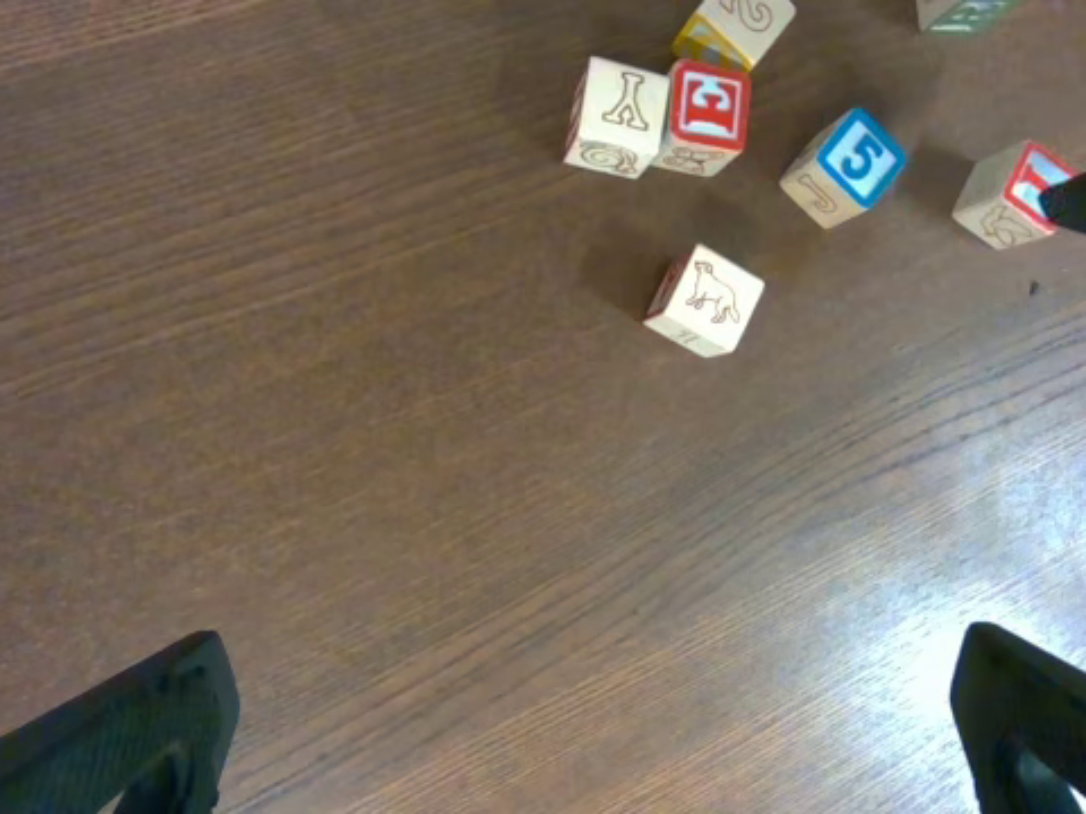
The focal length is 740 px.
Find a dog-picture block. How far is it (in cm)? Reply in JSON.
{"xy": [709, 299], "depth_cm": 26.9}
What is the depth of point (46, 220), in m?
0.248
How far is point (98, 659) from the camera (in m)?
0.248
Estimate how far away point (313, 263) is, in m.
0.267
